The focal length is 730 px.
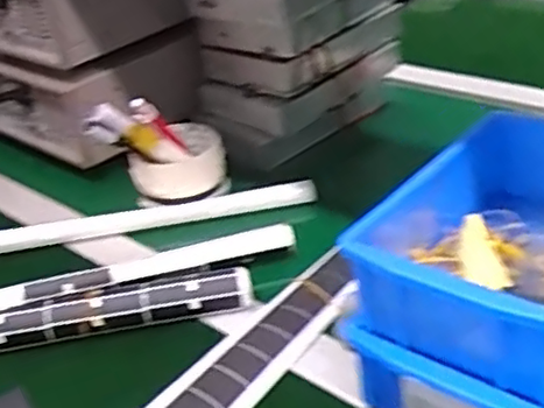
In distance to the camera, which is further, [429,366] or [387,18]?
[387,18]

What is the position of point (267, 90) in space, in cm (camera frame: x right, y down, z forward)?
(-0.5, -11.5, 74.1)

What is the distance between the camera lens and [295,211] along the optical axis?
684 millimetres

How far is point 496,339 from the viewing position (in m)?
0.398

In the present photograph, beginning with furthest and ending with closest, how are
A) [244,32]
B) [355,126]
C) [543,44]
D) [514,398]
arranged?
1. [543,44]
2. [355,126]
3. [244,32]
4. [514,398]

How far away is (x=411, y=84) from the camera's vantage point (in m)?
0.860

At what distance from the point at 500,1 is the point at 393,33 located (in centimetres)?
29.5

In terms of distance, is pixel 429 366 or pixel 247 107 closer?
pixel 429 366

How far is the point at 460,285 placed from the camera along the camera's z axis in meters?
0.359

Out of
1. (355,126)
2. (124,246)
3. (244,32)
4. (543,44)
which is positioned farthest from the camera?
(543,44)

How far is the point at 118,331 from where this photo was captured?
0.545 m

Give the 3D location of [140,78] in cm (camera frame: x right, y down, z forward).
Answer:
(-13.8, -13.2, 76.4)

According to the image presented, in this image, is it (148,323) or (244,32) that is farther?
(244,32)

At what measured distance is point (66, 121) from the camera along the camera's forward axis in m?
0.756

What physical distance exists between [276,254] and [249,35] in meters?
0.248

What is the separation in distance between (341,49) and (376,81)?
76 millimetres

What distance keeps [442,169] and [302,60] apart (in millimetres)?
294

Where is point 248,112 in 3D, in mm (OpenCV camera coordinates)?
(-24, -94, 753)

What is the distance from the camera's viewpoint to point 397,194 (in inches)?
16.87

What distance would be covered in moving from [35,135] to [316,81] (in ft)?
1.036

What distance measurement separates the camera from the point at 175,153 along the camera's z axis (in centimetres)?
65.7

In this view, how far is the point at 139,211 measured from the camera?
0.659 meters

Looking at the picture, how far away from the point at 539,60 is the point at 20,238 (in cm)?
82.6
